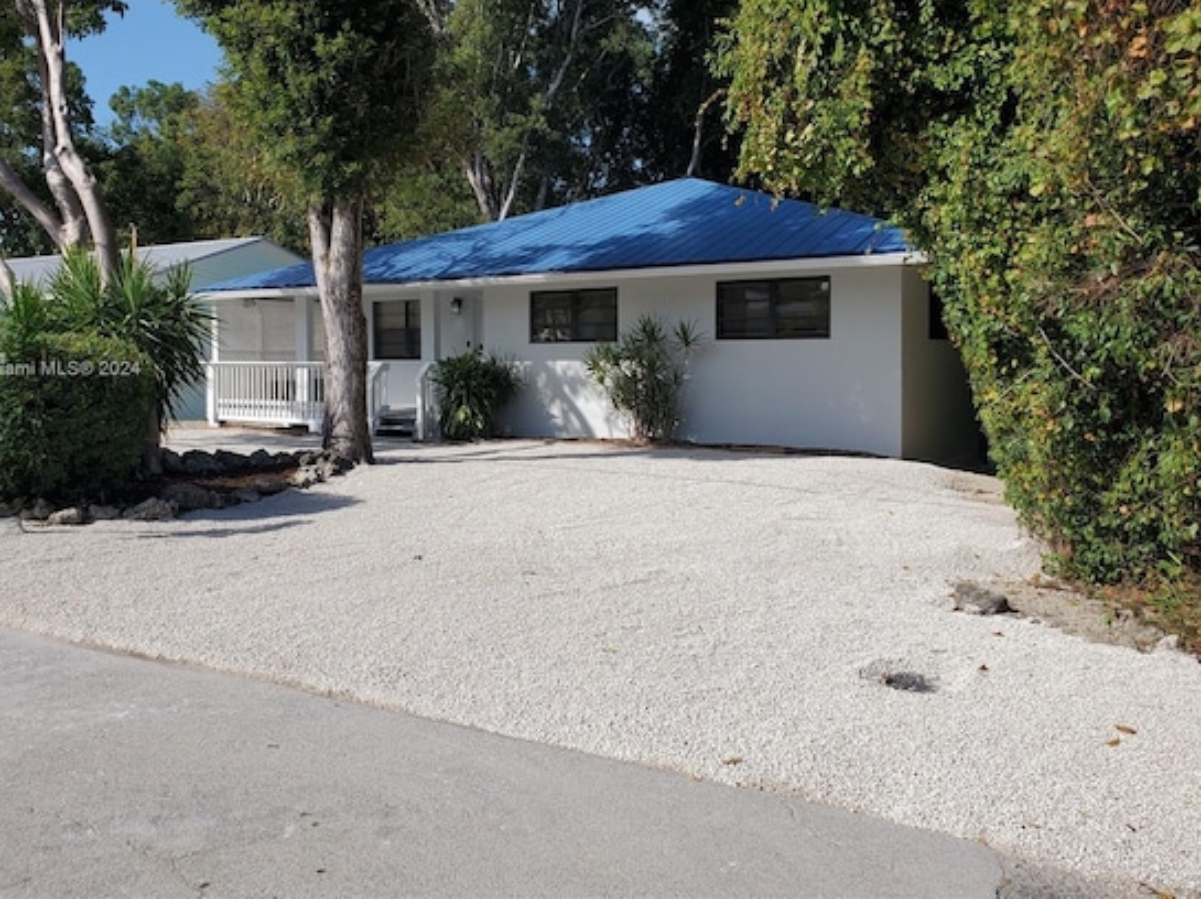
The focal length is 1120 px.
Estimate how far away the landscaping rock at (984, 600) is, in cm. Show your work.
Endpoints: (950, 595), (1010, 607)
Real size ≈ 37.1 cm
Size in the image = √((1010 − 950)² + (607 − 595)²) = 61 px
Depth = focal length × real size ÷ size in the image = 1120 × 37.1 ÷ 61 = 681.2 cm
